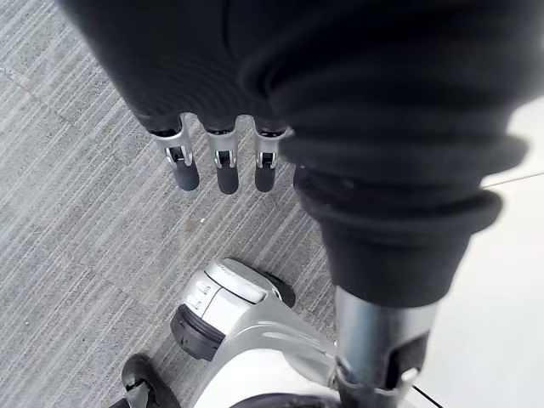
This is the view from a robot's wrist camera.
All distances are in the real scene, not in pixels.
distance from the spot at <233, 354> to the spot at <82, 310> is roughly 0.535 metres
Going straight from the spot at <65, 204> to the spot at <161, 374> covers 0.407 metres.
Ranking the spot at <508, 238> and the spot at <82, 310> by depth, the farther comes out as the spot at <82, 310>.
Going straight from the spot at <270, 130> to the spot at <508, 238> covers 0.428 metres.
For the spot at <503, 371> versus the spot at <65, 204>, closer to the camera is the spot at <503, 371>.
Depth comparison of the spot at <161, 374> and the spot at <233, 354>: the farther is the spot at <161, 374>.
